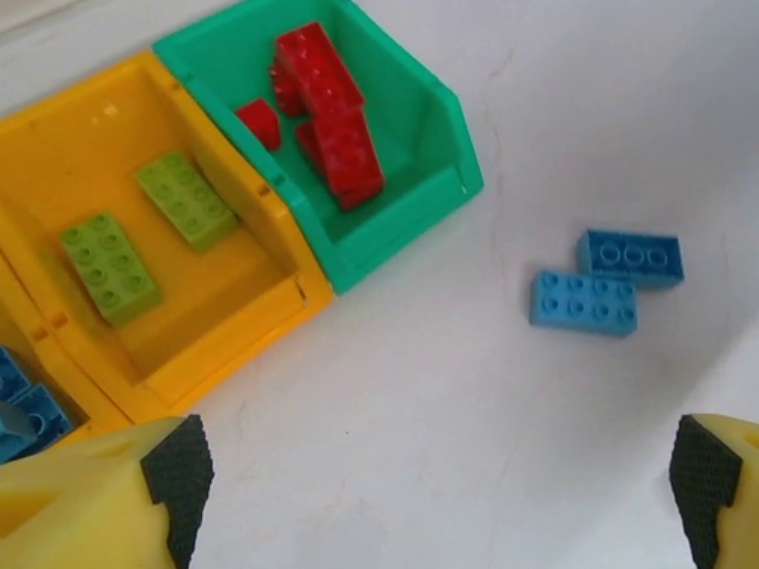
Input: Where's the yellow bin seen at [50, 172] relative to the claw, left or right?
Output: Left.
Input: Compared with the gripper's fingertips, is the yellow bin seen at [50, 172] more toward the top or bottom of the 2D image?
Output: Top.
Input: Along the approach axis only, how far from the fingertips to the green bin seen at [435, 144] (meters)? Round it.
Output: 0.30 meters.
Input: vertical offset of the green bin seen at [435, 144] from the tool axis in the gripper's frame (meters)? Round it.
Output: Down by 0.05 meters.
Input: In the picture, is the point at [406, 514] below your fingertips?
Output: Yes.
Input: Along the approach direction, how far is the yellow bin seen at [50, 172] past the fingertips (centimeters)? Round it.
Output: 26 centimeters.
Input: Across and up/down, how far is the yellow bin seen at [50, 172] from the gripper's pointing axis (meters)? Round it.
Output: Left by 0.23 meters and down by 0.05 meters.
